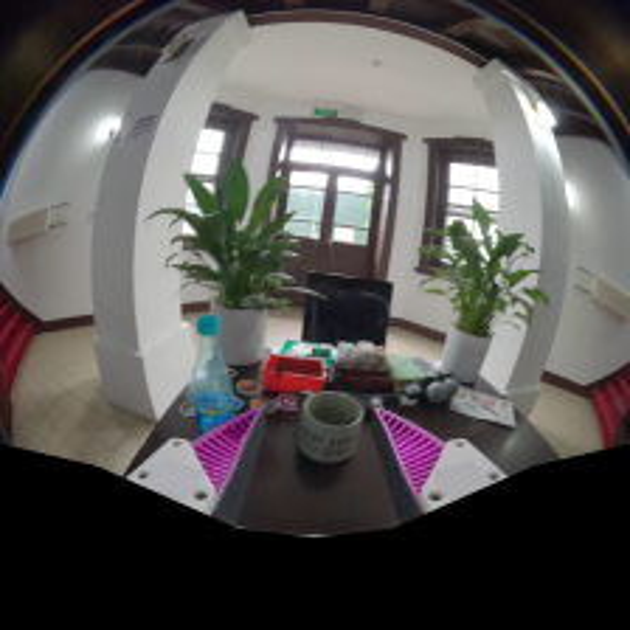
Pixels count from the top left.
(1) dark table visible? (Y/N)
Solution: Y.
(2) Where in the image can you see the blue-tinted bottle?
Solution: (215, 378)
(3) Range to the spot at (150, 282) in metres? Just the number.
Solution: 1.09
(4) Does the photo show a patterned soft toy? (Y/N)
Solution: N.
